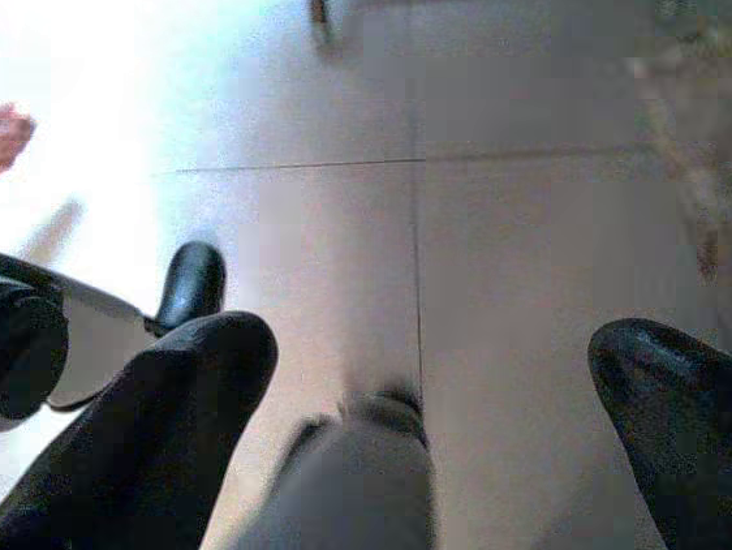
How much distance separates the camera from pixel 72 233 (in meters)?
0.665

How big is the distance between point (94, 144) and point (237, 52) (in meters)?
0.215

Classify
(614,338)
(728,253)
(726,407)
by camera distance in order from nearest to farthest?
(726,407) < (614,338) < (728,253)

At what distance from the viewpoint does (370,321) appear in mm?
607

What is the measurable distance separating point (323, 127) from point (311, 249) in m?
0.151

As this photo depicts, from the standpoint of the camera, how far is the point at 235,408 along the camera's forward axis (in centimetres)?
8.7

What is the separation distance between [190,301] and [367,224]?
0.726ft

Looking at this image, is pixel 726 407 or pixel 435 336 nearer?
pixel 726 407

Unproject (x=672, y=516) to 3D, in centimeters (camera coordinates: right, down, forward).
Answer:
(4.6, 3.6, 7.7)

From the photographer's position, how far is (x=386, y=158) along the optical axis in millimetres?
629

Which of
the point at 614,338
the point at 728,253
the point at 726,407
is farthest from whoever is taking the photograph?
the point at 728,253

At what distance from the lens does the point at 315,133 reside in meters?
0.644

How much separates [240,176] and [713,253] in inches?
22.14

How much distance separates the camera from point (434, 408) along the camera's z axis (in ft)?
1.922

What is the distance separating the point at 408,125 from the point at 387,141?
0.031m

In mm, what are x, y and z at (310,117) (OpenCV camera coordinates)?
(-67, -191, 648)

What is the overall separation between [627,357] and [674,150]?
0.634 m

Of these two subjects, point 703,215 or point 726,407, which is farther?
point 703,215

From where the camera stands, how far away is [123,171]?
66.7 centimetres

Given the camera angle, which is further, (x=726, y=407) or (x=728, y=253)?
(x=728, y=253)

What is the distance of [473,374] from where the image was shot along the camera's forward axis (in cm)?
58.6

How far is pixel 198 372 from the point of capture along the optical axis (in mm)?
76

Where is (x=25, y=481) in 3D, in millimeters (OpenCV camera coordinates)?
(-40, 24, 62)
